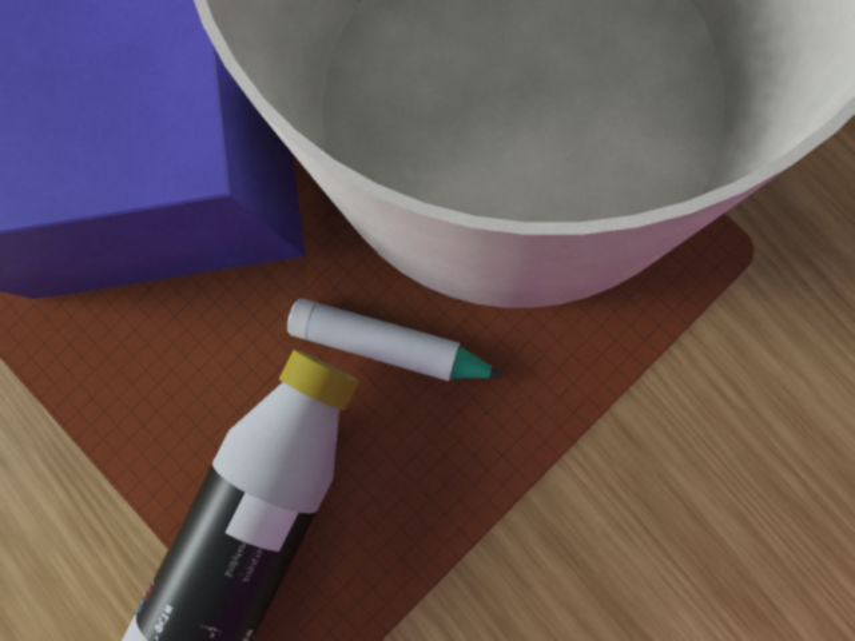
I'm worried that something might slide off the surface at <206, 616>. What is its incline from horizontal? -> 18°
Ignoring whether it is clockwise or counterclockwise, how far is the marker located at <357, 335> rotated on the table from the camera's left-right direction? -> 16°
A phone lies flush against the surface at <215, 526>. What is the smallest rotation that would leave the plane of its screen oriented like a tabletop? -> 12°
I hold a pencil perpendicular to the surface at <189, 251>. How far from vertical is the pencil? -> 90°
